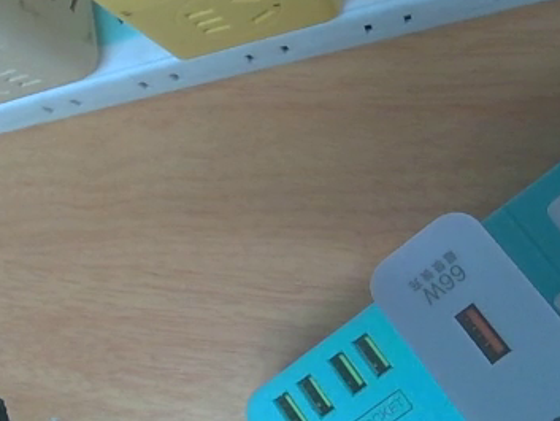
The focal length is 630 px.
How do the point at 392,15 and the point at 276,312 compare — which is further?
the point at 276,312

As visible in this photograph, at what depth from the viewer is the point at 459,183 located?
0.21 metres

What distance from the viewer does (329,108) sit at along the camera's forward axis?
22.7 centimetres

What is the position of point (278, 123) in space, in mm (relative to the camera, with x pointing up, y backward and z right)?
(32, -232, -1)

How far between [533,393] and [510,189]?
0.10 metres

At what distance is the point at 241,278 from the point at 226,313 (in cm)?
1.4

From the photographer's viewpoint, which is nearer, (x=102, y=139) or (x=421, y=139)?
(x=421, y=139)

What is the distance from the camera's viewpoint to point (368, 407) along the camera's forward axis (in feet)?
0.60

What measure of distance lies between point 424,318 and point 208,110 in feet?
0.44

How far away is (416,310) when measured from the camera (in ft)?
0.44

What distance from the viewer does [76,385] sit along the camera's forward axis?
246mm

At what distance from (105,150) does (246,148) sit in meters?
0.06

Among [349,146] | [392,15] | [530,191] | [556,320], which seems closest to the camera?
[556,320]

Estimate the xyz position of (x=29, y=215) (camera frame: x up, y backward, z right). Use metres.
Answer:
(-0.002, -0.258, -0.105)

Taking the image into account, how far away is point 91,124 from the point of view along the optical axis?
0.25 metres

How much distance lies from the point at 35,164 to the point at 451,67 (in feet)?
0.56

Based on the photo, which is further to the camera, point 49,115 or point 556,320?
point 49,115

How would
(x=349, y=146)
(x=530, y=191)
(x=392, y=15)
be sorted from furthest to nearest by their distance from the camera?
1. (x=349, y=146)
2. (x=392, y=15)
3. (x=530, y=191)

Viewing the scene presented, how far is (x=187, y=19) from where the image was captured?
18.1 cm

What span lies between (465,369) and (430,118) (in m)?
0.11

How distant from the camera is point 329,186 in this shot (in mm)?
225

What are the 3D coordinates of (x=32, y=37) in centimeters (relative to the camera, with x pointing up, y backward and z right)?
(5.1, -18.4, -7.3)

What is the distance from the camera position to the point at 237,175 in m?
0.23
